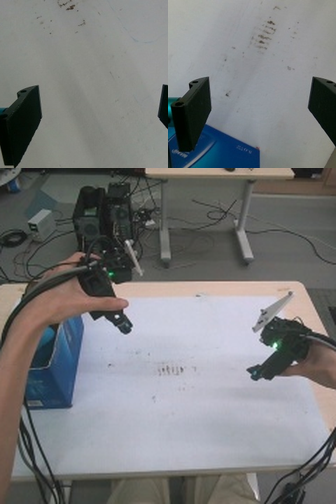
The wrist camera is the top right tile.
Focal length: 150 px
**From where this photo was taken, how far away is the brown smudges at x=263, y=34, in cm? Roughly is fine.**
33 cm

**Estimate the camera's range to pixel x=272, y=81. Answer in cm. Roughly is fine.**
33 cm

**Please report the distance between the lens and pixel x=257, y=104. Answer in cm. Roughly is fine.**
33 cm

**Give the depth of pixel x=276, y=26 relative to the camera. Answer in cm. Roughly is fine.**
32 cm

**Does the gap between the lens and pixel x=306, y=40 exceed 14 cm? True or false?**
true

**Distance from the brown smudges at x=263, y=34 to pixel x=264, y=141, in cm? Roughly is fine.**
23 cm

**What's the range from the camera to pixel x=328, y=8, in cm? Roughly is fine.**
32 cm

